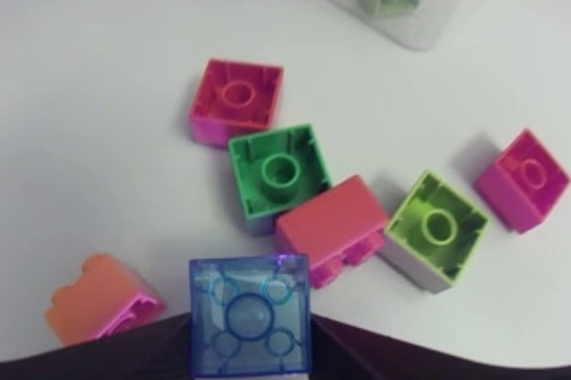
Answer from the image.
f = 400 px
What gripper opening do I need for the translucent blue brick seen at column 252, row 299? (Unit: millimetres)
Answer:
30
Estimate the distance between the camera and the orange brick seen at column 101, row 295. (Unit: millimetres)
Answer:
115
